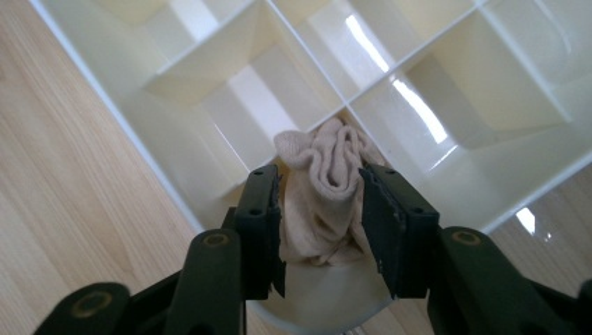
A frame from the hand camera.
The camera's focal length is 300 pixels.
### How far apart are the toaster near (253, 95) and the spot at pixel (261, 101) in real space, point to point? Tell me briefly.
The camera can't see the toaster from here.

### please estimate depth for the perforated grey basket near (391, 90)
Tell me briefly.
I can't tell, because I don't see any perforated grey basket.

